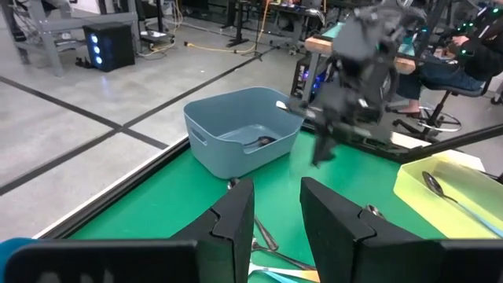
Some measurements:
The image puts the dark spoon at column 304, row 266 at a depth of 40.2 centimeters.
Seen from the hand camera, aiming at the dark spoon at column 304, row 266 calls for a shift down.
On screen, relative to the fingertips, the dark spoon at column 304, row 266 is lower.
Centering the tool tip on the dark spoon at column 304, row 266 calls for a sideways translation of 6.9 centimeters to the right.
